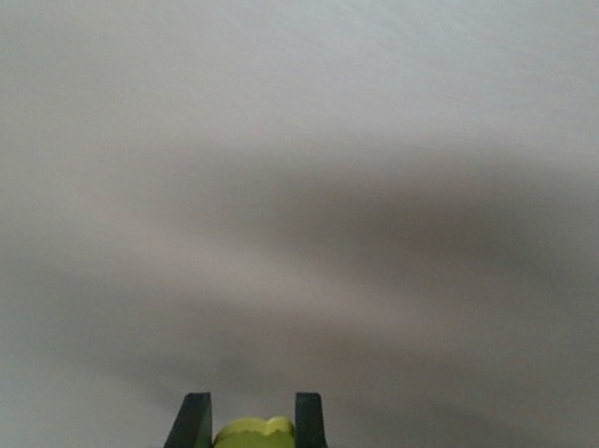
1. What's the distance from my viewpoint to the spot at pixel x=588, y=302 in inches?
6.5 inches
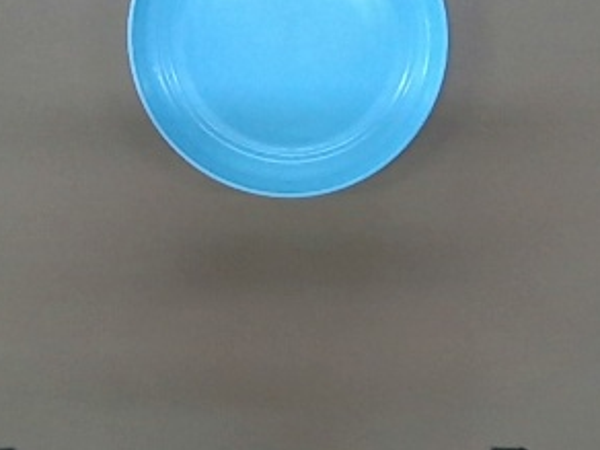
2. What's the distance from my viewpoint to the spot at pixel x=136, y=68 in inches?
19.3 inches
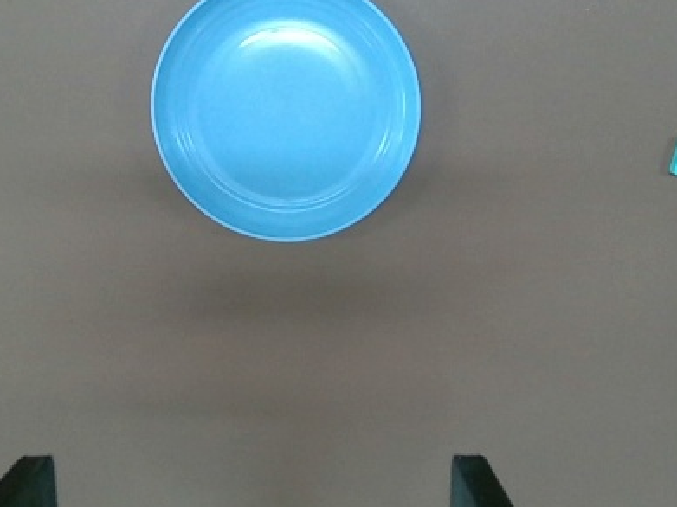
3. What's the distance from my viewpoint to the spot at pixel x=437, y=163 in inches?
20.7 inches
